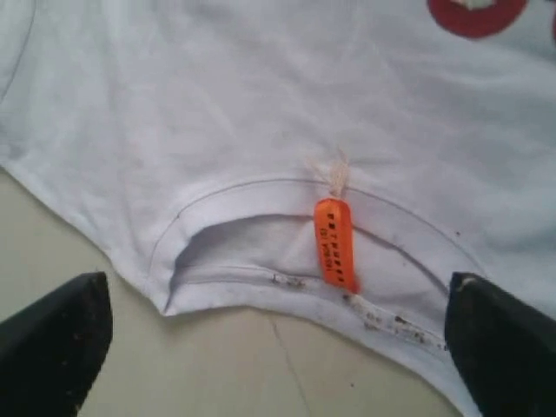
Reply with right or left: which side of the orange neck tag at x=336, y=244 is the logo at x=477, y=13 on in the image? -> right
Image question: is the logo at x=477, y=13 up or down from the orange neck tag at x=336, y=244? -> up
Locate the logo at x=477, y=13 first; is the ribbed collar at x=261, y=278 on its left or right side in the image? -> left
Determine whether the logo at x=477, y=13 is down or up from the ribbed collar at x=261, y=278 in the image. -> up
